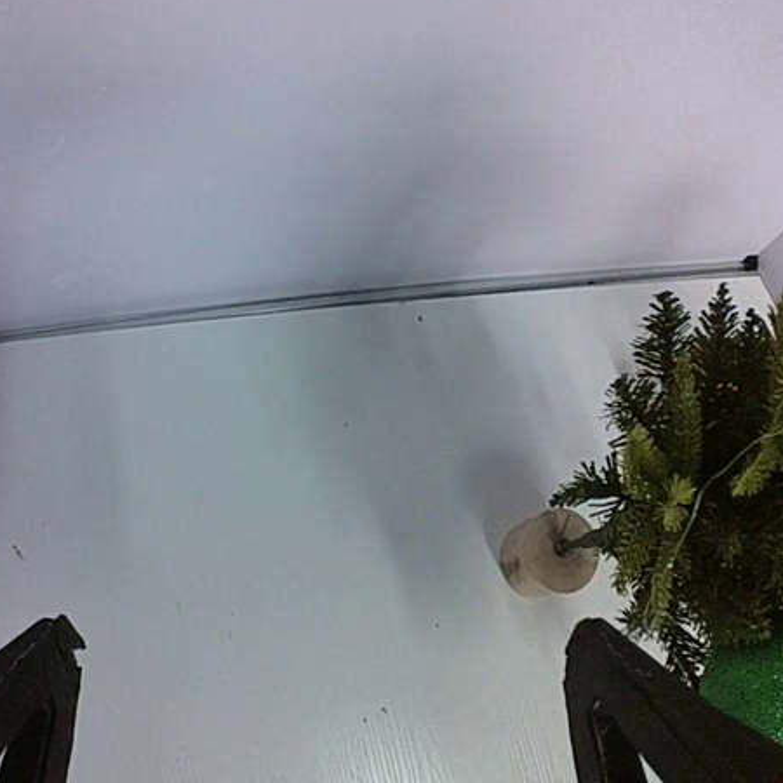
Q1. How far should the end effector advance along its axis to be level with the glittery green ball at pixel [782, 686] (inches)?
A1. Roughly 1.4in

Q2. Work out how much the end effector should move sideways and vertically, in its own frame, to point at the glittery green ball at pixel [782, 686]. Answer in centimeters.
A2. Right by 19.8cm and down by 11.7cm

